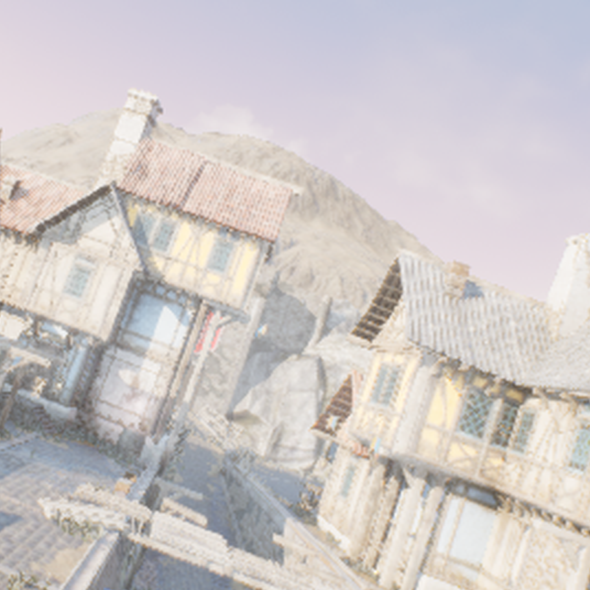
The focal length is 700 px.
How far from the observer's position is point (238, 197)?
29.8m

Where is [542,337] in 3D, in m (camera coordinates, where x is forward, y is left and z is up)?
(23.63, -7.30, -1.25)

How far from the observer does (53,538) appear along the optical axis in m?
14.1

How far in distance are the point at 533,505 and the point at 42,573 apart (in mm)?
13305

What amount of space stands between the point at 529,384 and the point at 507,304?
3539 mm

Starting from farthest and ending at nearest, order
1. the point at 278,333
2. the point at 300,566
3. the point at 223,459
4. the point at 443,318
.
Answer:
the point at 278,333 > the point at 223,459 > the point at 443,318 > the point at 300,566

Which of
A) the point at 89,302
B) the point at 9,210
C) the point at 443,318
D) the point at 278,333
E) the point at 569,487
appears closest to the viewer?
the point at 569,487

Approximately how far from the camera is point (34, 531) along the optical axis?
13984 millimetres

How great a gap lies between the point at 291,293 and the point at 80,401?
138 feet

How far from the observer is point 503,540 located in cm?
2170

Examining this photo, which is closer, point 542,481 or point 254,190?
point 542,481

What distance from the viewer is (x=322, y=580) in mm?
20807

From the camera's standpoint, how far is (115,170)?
1179 inches

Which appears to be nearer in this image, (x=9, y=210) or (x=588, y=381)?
(x=588, y=381)

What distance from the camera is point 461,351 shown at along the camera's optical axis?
21.4 m

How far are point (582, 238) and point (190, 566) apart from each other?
711 inches

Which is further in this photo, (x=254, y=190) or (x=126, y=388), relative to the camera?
(x=254, y=190)

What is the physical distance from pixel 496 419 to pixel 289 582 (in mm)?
7965

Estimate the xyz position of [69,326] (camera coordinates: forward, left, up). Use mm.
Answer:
(25926, 8726, -1218)

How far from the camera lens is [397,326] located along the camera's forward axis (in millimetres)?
24002

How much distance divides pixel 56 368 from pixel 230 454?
1500cm

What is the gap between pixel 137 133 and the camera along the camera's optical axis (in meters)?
30.2

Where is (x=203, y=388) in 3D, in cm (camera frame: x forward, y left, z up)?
(6284, 855, -827)
